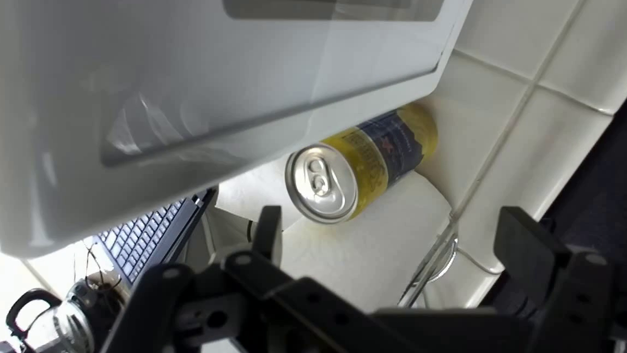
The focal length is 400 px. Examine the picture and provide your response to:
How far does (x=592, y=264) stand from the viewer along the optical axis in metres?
0.112

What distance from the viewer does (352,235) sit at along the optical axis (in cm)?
27.0

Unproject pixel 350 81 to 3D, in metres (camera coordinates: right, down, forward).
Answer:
(0.017, -0.045, 0.187)

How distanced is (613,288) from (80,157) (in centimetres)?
12.9

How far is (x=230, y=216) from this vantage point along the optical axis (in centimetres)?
52.7

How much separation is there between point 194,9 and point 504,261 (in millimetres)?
137

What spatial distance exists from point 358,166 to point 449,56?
14.8 centimetres

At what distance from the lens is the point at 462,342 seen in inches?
3.36

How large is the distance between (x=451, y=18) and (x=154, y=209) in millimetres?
232

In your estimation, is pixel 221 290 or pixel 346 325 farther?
pixel 221 290

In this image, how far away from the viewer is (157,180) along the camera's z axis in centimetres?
11.4

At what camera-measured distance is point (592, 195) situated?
55.2 cm

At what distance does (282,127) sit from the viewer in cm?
15.4

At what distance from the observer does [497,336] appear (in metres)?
0.087

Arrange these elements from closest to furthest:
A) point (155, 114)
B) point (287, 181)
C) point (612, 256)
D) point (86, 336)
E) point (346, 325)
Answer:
point (346, 325) → point (155, 114) → point (287, 181) → point (612, 256) → point (86, 336)

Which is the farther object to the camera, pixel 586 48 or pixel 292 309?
pixel 586 48

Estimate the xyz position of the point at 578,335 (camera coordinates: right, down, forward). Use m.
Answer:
(0.052, 0.031, 0.078)
